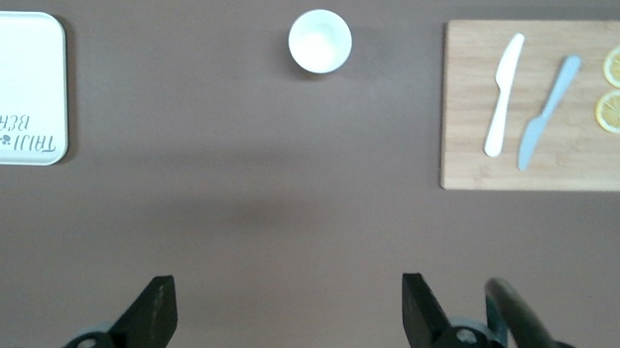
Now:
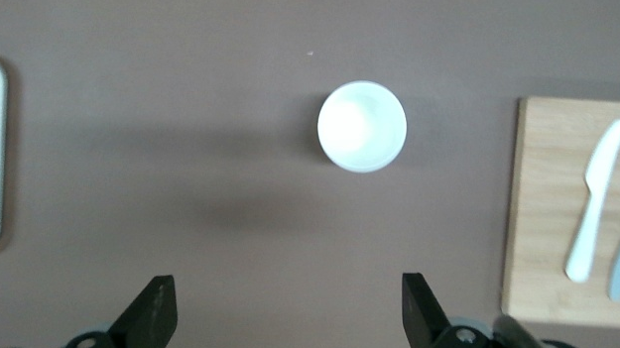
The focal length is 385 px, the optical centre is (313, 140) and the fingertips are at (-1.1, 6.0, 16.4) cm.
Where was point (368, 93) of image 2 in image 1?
[326, 21]
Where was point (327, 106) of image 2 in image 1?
[294, 30]
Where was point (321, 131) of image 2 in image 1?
[292, 48]
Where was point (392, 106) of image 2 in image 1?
[342, 28]
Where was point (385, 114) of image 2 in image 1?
[339, 37]
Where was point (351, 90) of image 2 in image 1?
[311, 18]
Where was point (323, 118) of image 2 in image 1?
[292, 39]
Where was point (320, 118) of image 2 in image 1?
[290, 39]
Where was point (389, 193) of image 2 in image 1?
[349, 101]
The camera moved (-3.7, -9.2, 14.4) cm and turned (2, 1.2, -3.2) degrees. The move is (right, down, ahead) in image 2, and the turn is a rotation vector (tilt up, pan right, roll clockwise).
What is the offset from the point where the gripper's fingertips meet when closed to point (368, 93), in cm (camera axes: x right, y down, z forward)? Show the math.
Same point in image 1: (326, 21)
Lens distortion: small
Without the rotation = (326, 21) rotated by (-2, -1.2, 3.2) degrees = (324, 36)
Disparity in y = 36 - 93 = -57 px
Pixels from centre = 36 - 140 = -104 px
Depth = (focal length * move down - pixels from centre * move ahead) / disparity = (385 * (-9.2) - (-104) * 14.4) / (-57) = (-3542 - (-1497.6)) / (-57) = -2044.4 / (-57) = 35.9 cm
Right of the camera = (x - centre x) * depth / focal length = (368 - 313) * 35.9 / 385 = 5.1 cm
Down from the camera = (y - centre y) * depth / focal length = (93 - 140) * 35.9 / 385 = -4.4 cm
Offset = (right, down, depth) - fingertips = (5.1, -4.4, 35.9) - (-1.1, 6.0, 16.4) = (6.2, -10.4, 19.5) cm
Would closing now pinch that exact spot? no
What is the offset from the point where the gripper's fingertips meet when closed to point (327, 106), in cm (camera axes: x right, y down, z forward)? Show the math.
Same point in image 1: (294, 30)
Lens distortion: small
Without the rotation = (294, 30) rotated by (-2, -1.2, 3.2) degrees = (292, 43)
Disparity in y = 43 - 106 = -63 px
Pixels from centre = 43 - 140 = -97 px
Depth = (focal length * move down - pixels from centre * move ahead) / disparity = (385 * (-9.2) - (-97) * 14.4) / (-63) = (-3542 - (-1396.8)) / (-63) = -2145.2 / (-63) = 34.1 cm
Right of the camera = (x - centre x) * depth / focal length = (327 - 313) * 34.1 / 385 = 1.2 cm
Down from the camera = (y - centre y) * depth / focal length = (106 - 140) * 34.1 / 385 = -3.0 cm
Offset = (right, down, depth) - fingertips = (1.2, -3.0, 34.1) - (-1.1, 6.0, 16.4) = (2.3, -9.0, 17.7) cm
Would closing now pinch that exact spot? no
